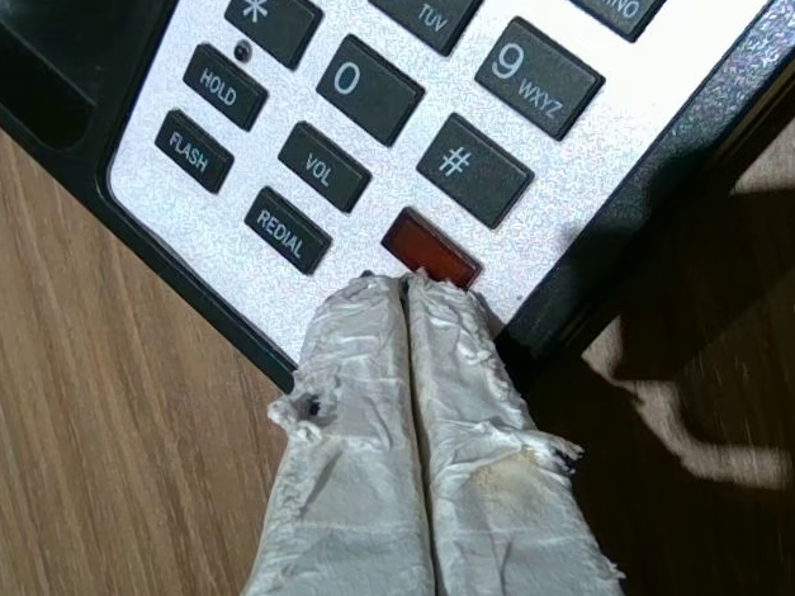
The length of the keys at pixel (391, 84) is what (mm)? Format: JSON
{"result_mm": 14}
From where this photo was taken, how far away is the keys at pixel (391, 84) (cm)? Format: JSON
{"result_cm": 11.3}
